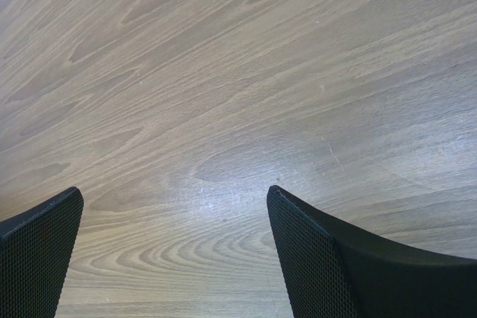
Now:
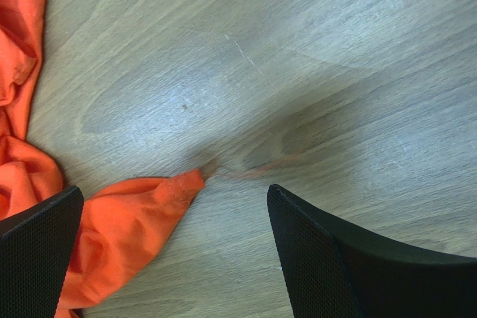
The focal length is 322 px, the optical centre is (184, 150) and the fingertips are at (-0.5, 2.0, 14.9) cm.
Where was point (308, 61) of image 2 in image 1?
[381, 170]
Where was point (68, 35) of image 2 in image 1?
[207, 109]
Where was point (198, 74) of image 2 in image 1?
[294, 159]
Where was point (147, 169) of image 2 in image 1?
[235, 218]
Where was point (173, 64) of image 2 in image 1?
[277, 147]
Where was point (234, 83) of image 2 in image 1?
[320, 172]
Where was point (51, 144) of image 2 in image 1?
[167, 180]
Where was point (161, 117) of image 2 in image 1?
[258, 182]
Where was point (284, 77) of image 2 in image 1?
[360, 177]
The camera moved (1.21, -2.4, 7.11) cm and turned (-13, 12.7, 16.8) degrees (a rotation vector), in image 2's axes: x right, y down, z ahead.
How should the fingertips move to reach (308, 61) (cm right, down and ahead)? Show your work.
In image 1: (381, 170)
Lens distortion: small, but the shift is too small to rely on once the turn is undone
Depth ~ 16.1 cm
Right of the camera = (x - centre x) * depth / focal length = (308 - 184) * 16.1 / 322 = 6.2 cm
Down from the camera = (y - centre y) * depth / focal length = (61 - 150) * 16.1 / 322 = -4.5 cm
Offset = (right, down, depth) - fingertips = (6.2, -4.5, 16.1) - (-0.5, 2.0, 14.9) = (6.7, -6.5, 1.2) cm
Would closing now pinch that exact spot? no
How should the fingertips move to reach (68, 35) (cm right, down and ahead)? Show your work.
In image 1: (207, 109)
Lens distortion: small
Without the rotation = (207, 109) rotated by (13, -12.7, -16.8) degrees = (110, 36)
Disparity in x = 110 - 68 = 42 px
Pixels from centre = 110 - 184 = -74 px
Depth = (focal length * move right - pixels from centre * move ahead) / disparity = (322 * 1.21 - (-74) * 7.11) / 42 = (389.62 - (-526.14)) / 42 = 915.76 / 42 = 21.8 cm
Right of the camera = (x - centre x) * depth / focal length = (68 - 184) * 21.8 / 322 = -7.9 cm
Down from the camera = (y - centre y) * depth / focal length = (35 - 150) * 21.8 / 322 = -7.8 cm
Offset = (right, down, depth) - fingertips = (-7.9, -7.8, 21.8) - (-0.5, 2.0, 14.9) = (-7.4, -9.8, 6.9) cm
Would closing now pinch that exact spot? no
